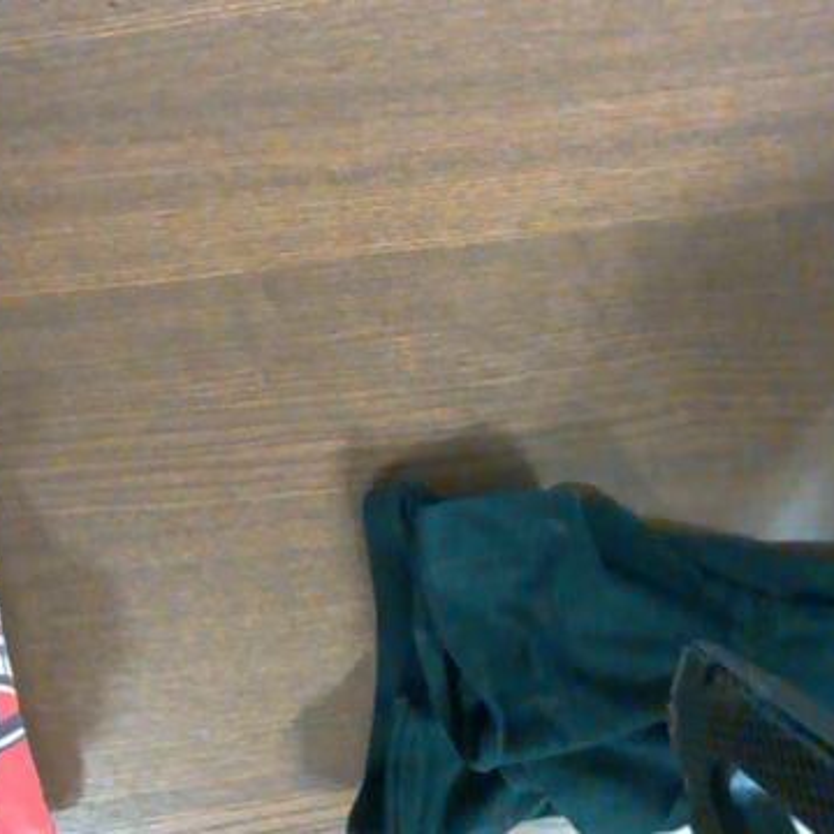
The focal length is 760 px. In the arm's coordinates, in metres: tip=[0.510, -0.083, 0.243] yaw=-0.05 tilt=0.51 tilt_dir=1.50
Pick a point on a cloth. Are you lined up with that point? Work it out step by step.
Cloth: pixel (550, 598)
Spot straight below the gripper: (328, 522)
Error right in the picture ≈ 0.094 m
Error up in the picture ≈ -0.028 m
Picture right, in the arm's axes = (cos(yaw), sin(yaw)) = (cos(-0.05), sin(-0.05)) = (0.999, -0.050)
Picture up, in the arm's axes = (-sin(yaw), cos(yaw)) = (0.050, 0.999)
Move = error right × picture right + error up × picture up = 0.094 × (0.999, -0.050) + (-0.028) × (0.050, 0.999) = (0.093, -0.033) m
Target = tip + move = (0.510, -0.083) + (0.093, -0.033) = (0.603, -0.116) m
Distance to move = √(0.093² + (-0.033)²) = 0.099 m
Lined up (within 0.02 m)? 0.099 ≥ 0.02, so no
